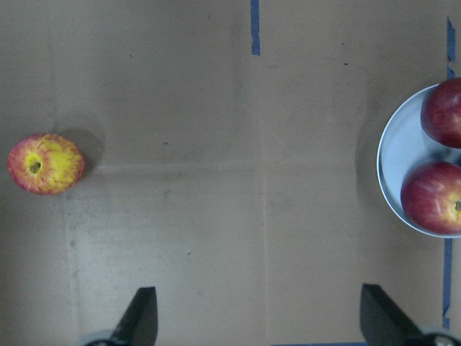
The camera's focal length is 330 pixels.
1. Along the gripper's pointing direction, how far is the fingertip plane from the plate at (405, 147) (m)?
0.26 meters
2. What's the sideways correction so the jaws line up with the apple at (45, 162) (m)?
Left 0.21 meters
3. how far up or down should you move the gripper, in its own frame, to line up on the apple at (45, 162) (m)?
Up 0.05 meters
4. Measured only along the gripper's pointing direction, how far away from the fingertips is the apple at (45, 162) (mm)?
196 millimeters
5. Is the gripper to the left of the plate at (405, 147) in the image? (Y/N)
Y
